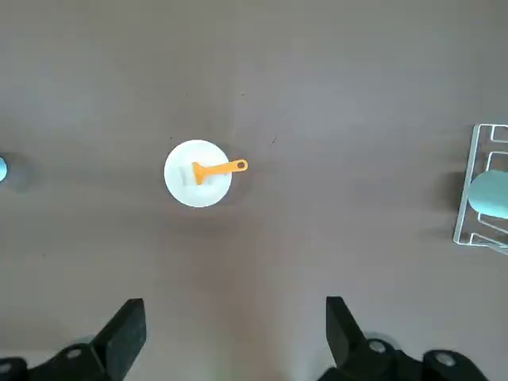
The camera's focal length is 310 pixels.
Depth-wise, along the approach, the brush seen at [220, 168] lies in front of the fingers by 15.8 inches.
Ignoring sideways offset, the white dish seen at [190, 193] is ahead of the fingertips along the gripper's pointing direction by 16.5 inches.
Relative to the jaws, the side-to-side position of the brush seen at [220, 168] is 2.2 inches to the left.
